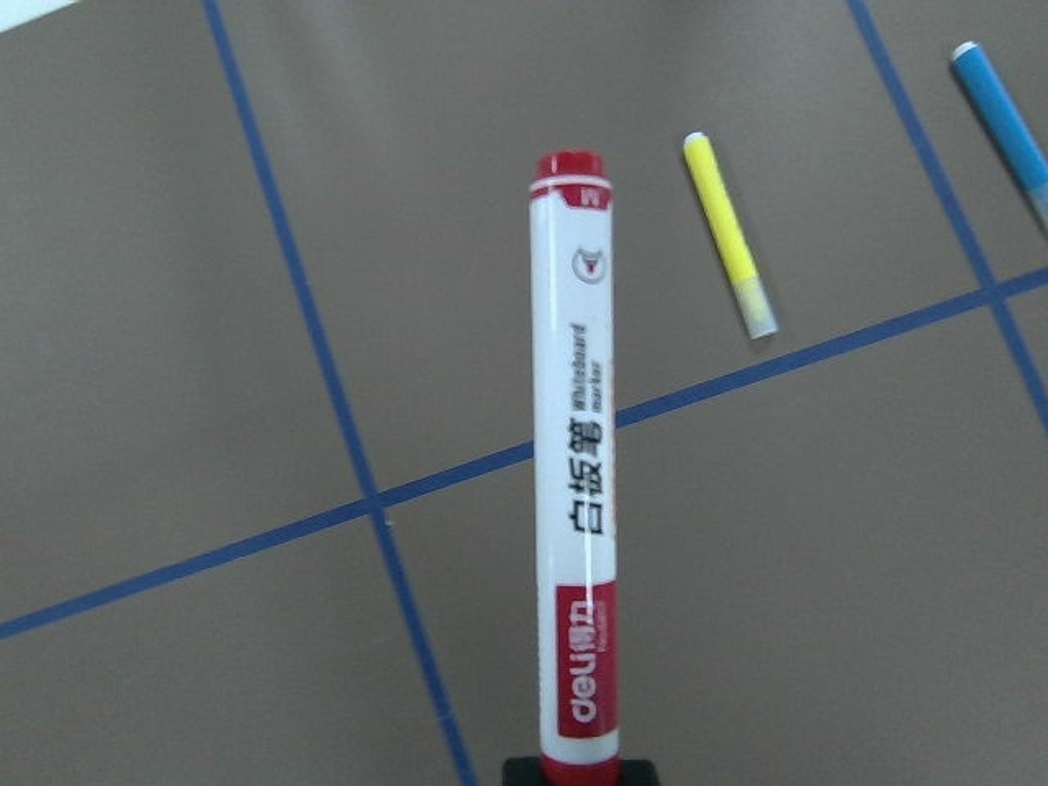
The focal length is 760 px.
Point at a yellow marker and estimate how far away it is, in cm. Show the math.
Position in the image: (737, 257)
Edges: (692, 133), (765, 335)
Size in pixels = √((765 - 692)² + (335 - 133)²) = 215 px
True size ≈ 13.6 cm
Depth = focal length × true size / size in pixels = 760 × 13.6 / 215 = 48.1 cm
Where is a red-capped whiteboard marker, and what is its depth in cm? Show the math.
Position in the image: (573, 359)
Edges: (535, 468), (612, 468)
Size in pixels = 612 - 535 = 77 px
True size ≈ 1.5 cm
Depth = focal length × true size / size in pixels = 760 × 1.5 / 77 = 14.8 cm
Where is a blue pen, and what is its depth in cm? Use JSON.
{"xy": [973, 66], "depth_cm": 46.4}
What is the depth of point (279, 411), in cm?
50.3
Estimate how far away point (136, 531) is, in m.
0.509
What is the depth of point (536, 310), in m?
0.146
